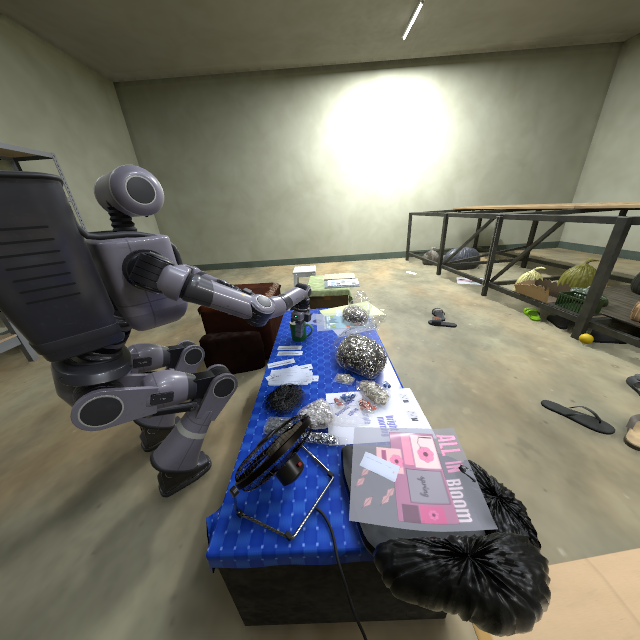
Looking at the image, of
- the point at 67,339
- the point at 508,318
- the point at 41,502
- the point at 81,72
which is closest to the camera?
the point at 67,339

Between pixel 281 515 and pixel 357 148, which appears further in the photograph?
pixel 357 148

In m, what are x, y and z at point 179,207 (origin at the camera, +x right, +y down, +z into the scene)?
(-2.473, -1.980, 4.358)

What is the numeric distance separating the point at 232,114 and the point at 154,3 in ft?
4.845

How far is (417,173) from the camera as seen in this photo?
417.3cm

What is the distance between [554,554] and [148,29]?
5.019m

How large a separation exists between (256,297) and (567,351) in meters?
2.029

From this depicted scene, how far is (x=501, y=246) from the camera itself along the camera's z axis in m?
4.662

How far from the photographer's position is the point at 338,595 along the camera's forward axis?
56.3 cm

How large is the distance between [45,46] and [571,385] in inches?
226.05

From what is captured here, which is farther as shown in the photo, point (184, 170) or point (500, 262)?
point (184, 170)

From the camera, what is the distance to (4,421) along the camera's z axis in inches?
53.57

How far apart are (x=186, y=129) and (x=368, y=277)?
3697 millimetres

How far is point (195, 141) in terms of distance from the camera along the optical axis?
13.015 ft

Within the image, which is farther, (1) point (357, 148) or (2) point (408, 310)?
(1) point (357, 148)

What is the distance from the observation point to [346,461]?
608 mm

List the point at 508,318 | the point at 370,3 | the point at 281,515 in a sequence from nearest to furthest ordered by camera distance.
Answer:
the point at 281,515
the point at 508,318
the point at 370,3

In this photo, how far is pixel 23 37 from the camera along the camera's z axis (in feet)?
8.346

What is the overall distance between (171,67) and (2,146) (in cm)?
257.4

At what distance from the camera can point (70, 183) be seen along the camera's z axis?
9.640 ft

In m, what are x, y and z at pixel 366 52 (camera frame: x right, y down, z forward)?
(0.633, -3.640, 3.368)

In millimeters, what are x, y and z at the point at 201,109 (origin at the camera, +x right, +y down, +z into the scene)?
(-1820, -3232, 3802)

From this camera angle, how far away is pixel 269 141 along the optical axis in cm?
397.5
